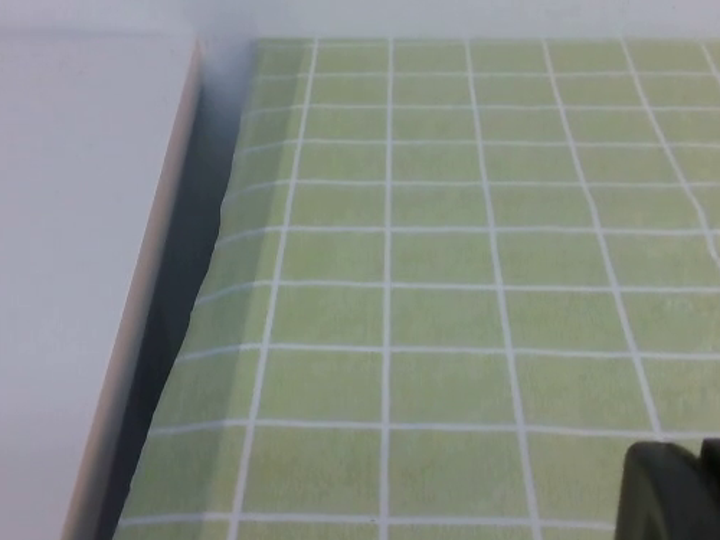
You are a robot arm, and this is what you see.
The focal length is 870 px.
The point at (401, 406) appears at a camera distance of 15 inches.
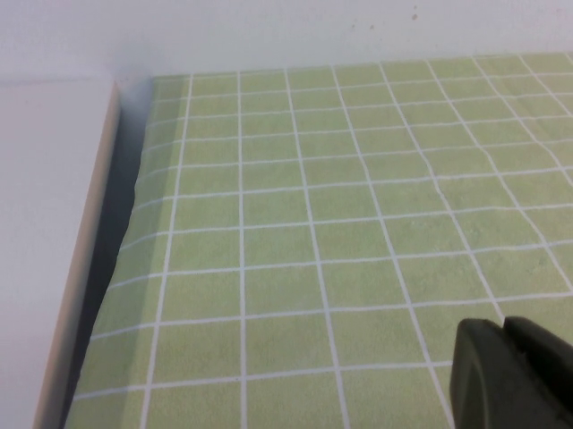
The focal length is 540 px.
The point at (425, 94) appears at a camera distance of 24 inches.
